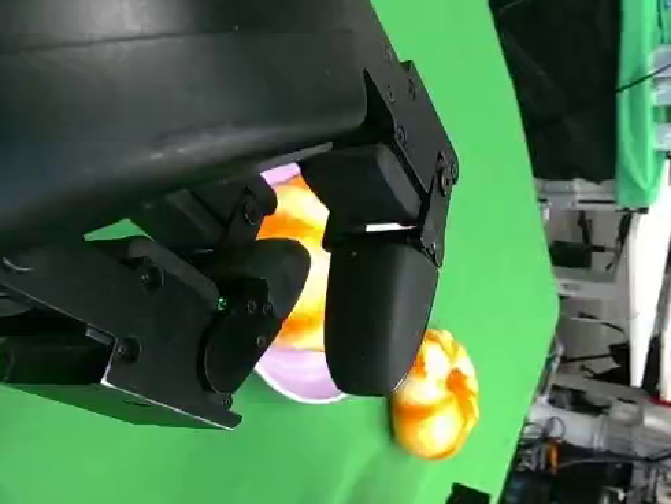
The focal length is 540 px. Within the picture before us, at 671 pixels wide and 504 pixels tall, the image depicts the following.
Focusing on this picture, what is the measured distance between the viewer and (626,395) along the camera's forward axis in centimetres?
272.9

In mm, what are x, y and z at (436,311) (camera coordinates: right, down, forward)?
(91, 54, 483)

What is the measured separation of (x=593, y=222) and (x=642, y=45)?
2.84 m

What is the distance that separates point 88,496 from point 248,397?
9.5 cm

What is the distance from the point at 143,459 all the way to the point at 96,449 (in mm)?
25

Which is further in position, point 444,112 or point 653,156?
point 653,156

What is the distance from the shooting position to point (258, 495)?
313 millimetres

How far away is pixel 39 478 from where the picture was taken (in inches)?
8.49

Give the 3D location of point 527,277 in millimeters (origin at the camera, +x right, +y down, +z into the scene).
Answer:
(253, 33, 693)

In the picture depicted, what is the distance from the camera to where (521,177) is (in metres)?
0.65

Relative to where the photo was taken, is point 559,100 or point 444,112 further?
point 559,100

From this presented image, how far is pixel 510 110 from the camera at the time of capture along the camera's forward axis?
0.60 meters

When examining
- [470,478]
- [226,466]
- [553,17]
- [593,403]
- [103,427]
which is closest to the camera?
[103,427]

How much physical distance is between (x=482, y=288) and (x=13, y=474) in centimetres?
46.0

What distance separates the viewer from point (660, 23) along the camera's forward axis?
0.85 m

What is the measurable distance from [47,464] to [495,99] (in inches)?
20.18

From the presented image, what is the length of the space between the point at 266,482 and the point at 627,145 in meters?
0.89

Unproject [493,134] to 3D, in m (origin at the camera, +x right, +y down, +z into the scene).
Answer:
(0.168, -0.125, 0.569)

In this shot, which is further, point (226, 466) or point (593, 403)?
point (593, 403)

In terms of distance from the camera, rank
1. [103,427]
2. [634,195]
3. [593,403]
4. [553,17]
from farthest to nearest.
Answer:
1. [593,403]
2. [634,195]
3. [553,17]
4. [103,427]

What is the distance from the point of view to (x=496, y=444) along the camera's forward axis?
639 millimetres

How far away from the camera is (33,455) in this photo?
214mm

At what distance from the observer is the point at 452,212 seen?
498mm
